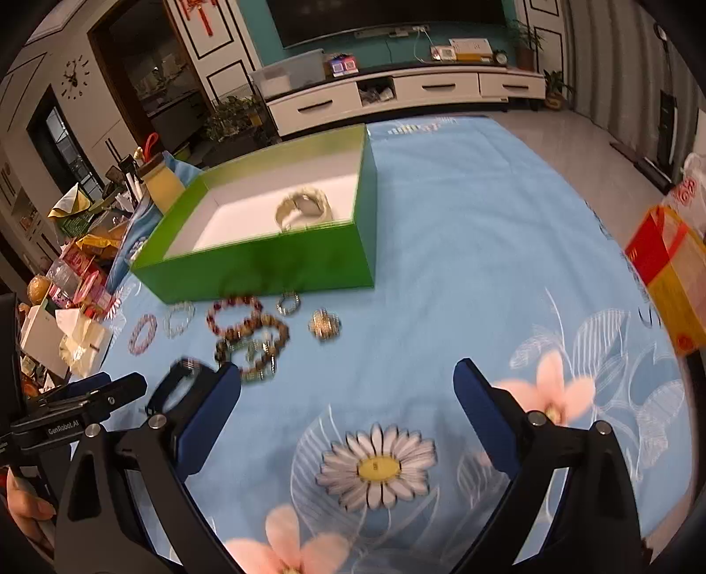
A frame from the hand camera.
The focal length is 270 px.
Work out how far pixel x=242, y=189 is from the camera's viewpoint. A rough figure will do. The camera is 38 centimetres from pixel x=242, y=189.
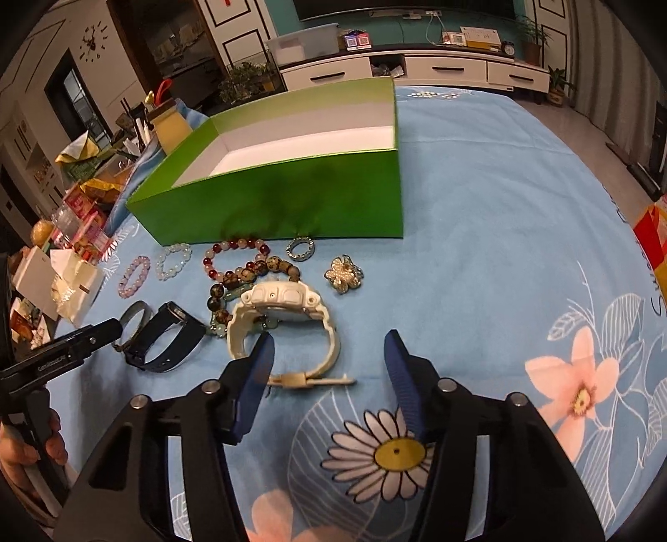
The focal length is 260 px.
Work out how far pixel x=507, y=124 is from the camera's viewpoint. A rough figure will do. The camera is 26 centimetres from pixel x=507, y=124.
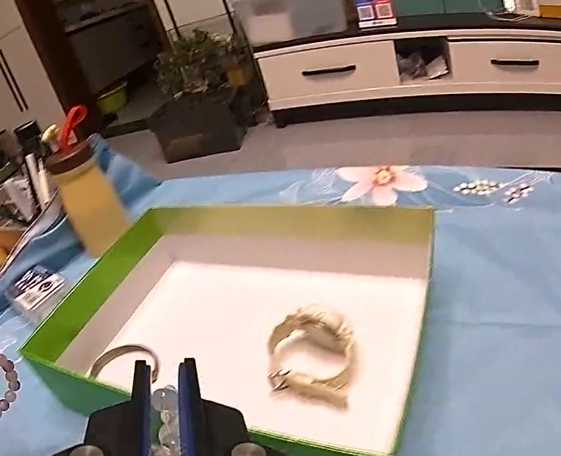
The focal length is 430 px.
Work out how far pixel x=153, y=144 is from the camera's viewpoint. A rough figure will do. The camera is 220 centimetres from pixel x=153, y=144.
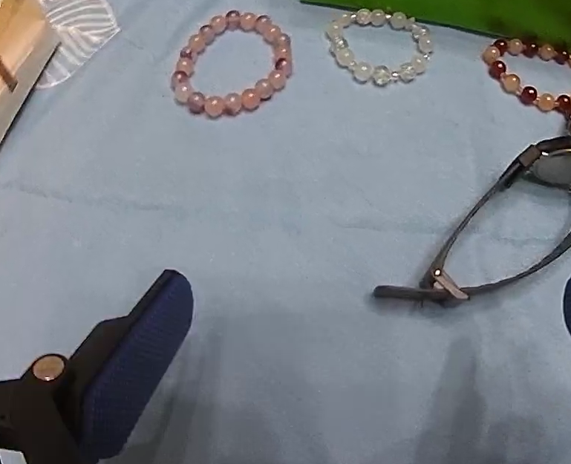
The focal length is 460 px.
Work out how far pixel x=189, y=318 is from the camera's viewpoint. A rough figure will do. The camera is 12 centimetres from pixel x=189, y=318.
